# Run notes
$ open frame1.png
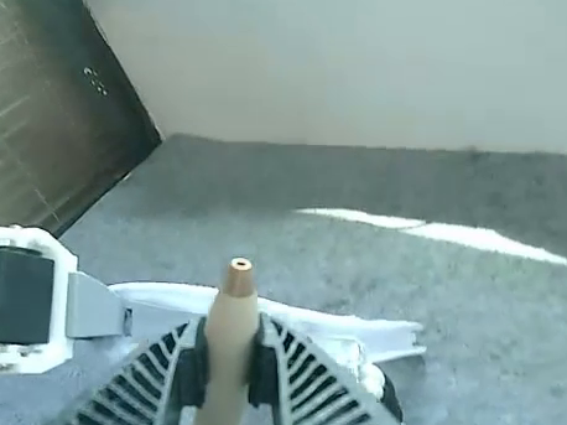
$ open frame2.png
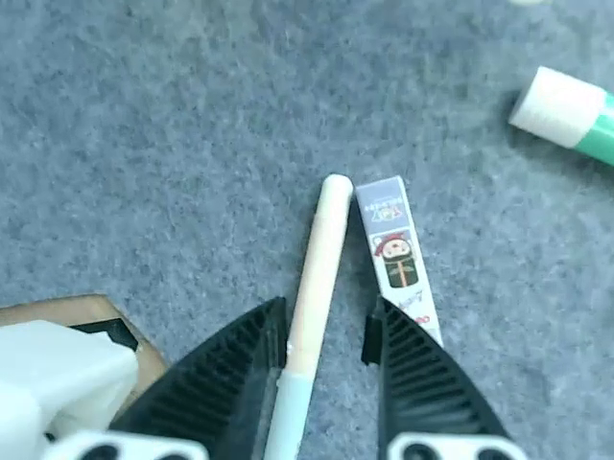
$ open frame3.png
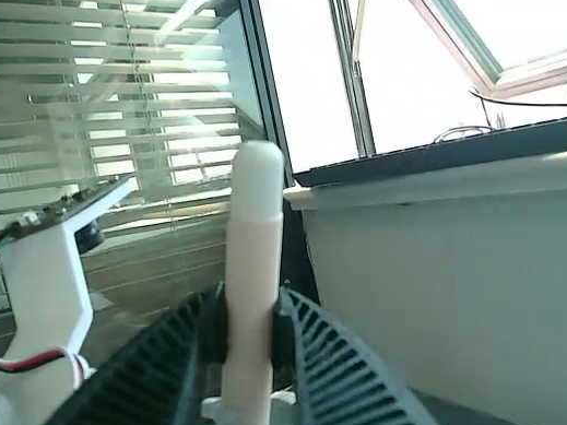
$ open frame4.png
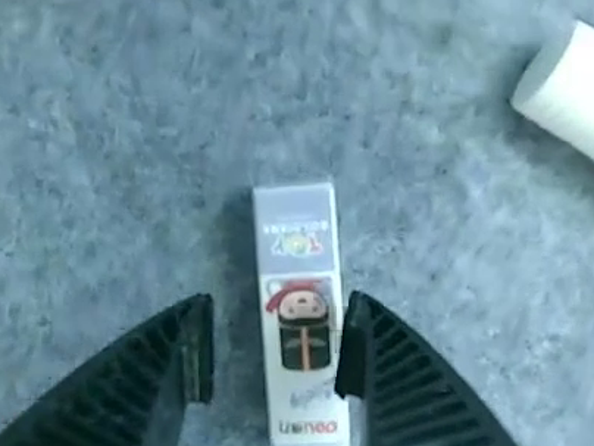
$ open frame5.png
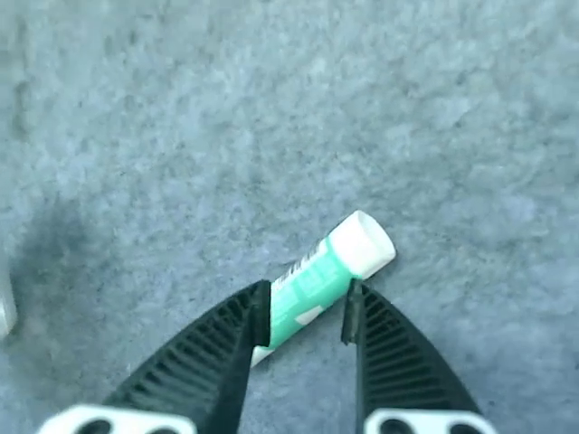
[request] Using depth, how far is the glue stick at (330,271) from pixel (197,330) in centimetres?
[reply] 5.3 cm or so.
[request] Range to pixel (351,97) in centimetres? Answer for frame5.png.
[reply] Somewhere near 14.4 cm.
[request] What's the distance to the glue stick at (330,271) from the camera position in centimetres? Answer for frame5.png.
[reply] Its depth is about 14.1 cm.
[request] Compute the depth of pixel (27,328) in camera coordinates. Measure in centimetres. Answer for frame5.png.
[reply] It's about 23.8 cm away.
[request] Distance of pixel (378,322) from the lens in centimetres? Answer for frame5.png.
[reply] Around 11.0 cm.
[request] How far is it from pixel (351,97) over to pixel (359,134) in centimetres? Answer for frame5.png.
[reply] Estimated: 1.3 cm.
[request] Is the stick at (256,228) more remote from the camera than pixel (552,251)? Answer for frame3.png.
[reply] no
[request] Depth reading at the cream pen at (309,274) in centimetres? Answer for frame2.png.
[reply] The camera is 15.7 cm from the cream pen at (309,274).
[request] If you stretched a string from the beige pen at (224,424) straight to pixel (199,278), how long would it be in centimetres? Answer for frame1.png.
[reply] It's about 43.7 cm.
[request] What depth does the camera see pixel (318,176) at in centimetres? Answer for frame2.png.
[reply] The camera is 16.7 cm from pixel (318,176).
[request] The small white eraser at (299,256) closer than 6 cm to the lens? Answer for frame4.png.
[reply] no
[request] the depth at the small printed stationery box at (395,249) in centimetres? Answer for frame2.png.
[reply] The camera is 14.6 cm from the small printed stationery box at (395,249).
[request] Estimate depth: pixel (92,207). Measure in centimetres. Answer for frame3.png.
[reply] Roughly 17.4 cm from the viewpoint.
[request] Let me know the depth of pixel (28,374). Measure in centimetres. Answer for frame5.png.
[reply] Close to 24.5 cm.
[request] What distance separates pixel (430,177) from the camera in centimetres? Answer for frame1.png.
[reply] Its depth is about 55.1 cm.
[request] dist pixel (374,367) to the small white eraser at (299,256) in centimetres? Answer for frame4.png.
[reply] Close to 3.2 cm.
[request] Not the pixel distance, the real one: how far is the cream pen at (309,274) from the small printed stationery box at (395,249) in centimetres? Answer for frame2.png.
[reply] I get 3.3 cm.
